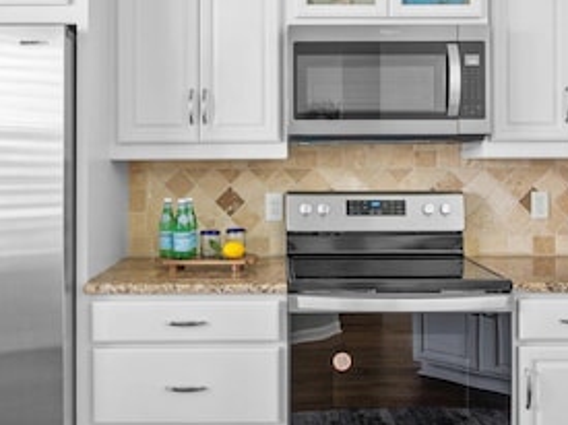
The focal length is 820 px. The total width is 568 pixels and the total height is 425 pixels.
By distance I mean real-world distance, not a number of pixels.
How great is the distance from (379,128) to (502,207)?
0.75m

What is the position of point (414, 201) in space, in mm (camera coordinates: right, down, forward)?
(520, -47, 3250)

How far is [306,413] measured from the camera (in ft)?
8.91

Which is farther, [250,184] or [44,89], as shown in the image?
[250,184]

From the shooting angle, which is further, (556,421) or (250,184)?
(250,184)

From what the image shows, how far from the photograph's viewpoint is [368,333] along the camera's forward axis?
267cm

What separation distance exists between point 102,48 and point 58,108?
43cm

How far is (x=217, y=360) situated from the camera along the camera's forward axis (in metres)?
2.73

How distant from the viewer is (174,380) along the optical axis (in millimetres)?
2742

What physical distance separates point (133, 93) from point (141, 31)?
23cm

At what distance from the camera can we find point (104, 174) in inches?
118

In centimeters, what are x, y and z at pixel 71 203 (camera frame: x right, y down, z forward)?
(-69, -3, 270)

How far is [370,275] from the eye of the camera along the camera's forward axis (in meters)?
2.91

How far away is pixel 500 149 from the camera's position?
305 centimetres

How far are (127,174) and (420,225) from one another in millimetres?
1212

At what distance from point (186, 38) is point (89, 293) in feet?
3.30

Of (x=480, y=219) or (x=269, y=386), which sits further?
(x=480, y=219)

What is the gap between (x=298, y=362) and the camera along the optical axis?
2709 millimetres

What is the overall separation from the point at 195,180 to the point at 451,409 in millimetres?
1385

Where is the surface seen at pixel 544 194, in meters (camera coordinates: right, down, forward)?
(1.08, -0.07, 3.35)

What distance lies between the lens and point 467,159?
3.35 metres
